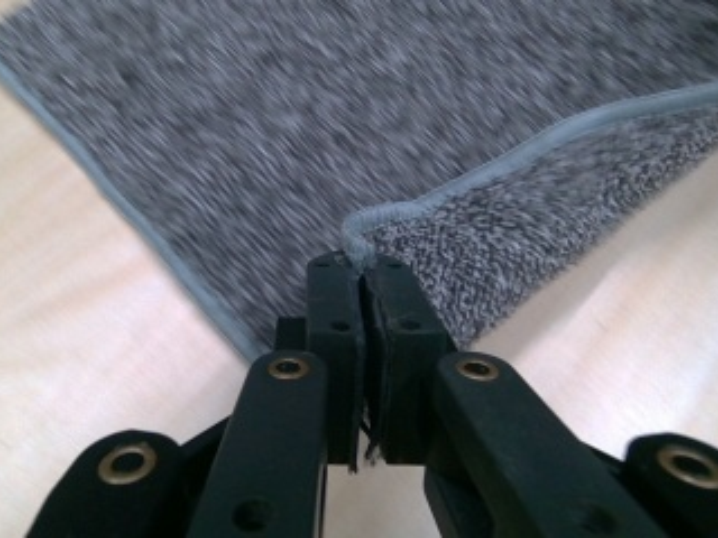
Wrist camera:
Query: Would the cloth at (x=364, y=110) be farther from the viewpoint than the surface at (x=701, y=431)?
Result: Yep
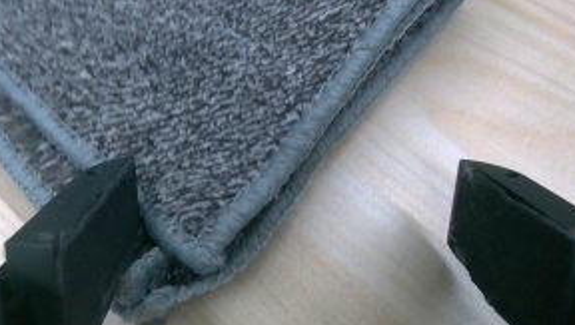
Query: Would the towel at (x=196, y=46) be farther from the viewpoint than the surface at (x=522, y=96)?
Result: Nope
